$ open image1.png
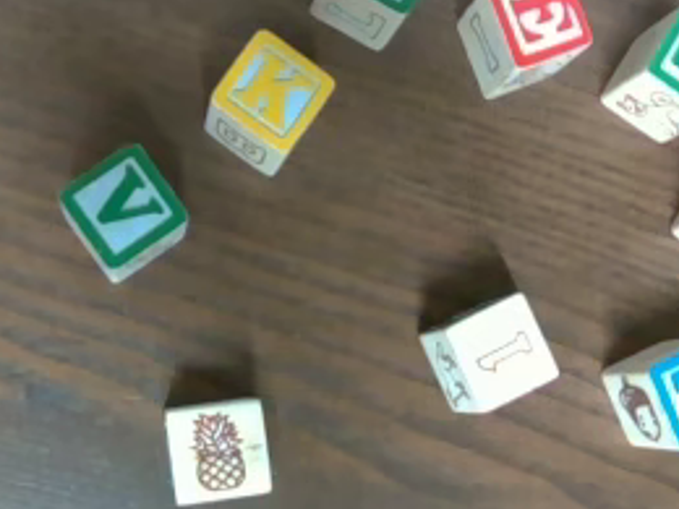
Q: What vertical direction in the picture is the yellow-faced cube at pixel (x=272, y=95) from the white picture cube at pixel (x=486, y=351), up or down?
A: up
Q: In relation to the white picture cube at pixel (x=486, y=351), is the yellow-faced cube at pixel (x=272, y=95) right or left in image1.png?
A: left
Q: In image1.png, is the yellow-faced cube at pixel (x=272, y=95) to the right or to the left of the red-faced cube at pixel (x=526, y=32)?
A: left
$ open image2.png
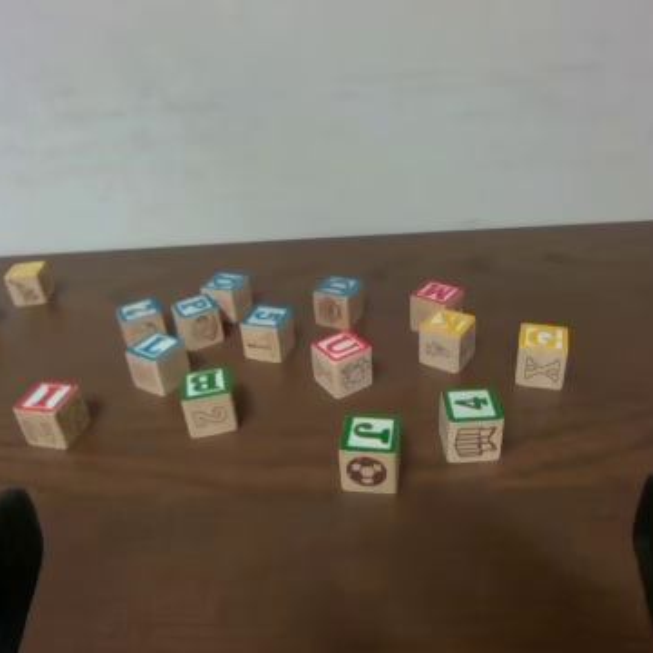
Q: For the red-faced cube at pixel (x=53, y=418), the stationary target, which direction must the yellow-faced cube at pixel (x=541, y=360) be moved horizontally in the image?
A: left
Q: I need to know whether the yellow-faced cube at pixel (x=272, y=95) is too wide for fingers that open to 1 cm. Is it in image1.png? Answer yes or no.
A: Yes
